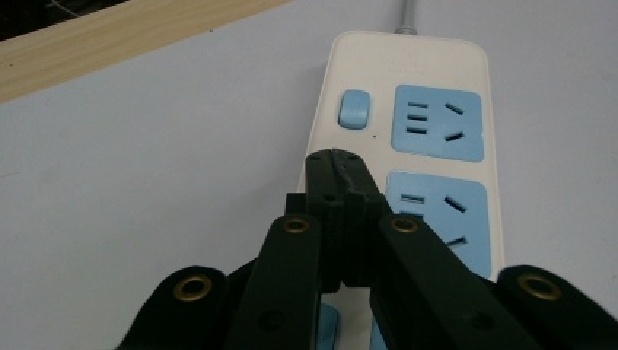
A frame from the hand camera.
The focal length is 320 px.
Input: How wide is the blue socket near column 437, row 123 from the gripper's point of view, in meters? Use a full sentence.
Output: The blue socket near column 437, row 123 measures 0.034 m across.
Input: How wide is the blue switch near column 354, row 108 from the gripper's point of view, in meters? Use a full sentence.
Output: The blue switch near column 354, row 108 measures 0.011 m across.
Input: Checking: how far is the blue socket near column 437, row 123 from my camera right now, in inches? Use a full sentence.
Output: In camera coordinates, the blue socket near column 437, row 123 has a depth of 4.9 in.
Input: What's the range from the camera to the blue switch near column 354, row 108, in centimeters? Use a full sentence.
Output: The depth of the blue switch near column 354, row 108 is 12.9 cm.
